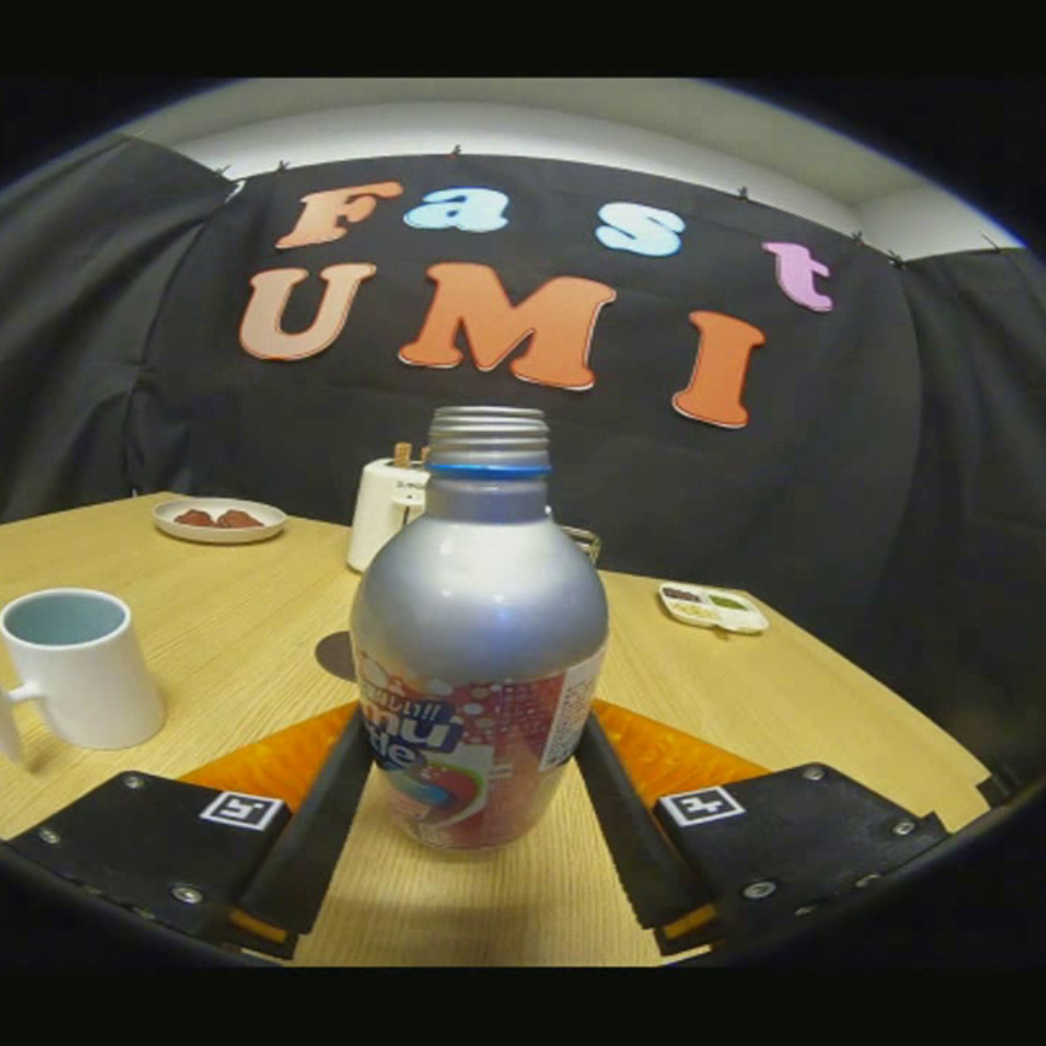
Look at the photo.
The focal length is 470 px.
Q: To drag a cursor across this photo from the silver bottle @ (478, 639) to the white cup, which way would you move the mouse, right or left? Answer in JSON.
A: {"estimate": "left"}
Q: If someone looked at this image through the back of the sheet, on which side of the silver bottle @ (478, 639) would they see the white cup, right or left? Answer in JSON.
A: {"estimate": "right"}
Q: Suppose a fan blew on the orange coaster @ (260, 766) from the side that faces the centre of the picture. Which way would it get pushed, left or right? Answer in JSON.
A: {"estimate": "left"}
